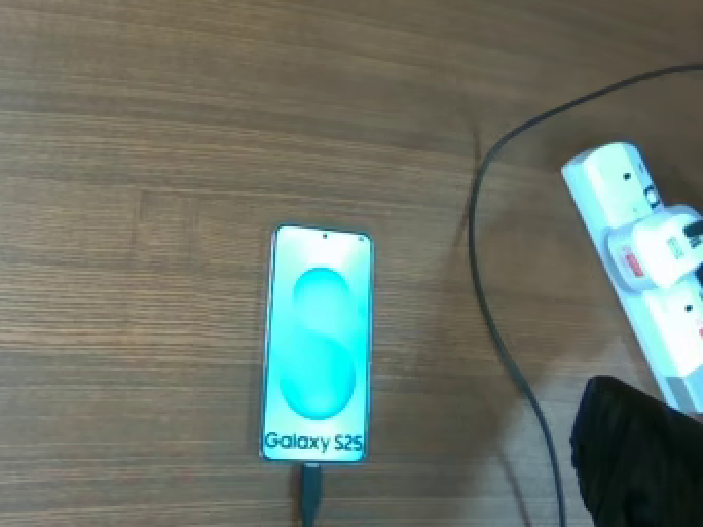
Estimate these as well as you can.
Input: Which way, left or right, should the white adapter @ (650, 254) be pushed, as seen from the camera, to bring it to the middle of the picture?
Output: Left.
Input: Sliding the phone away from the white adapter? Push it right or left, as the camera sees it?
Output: Left.
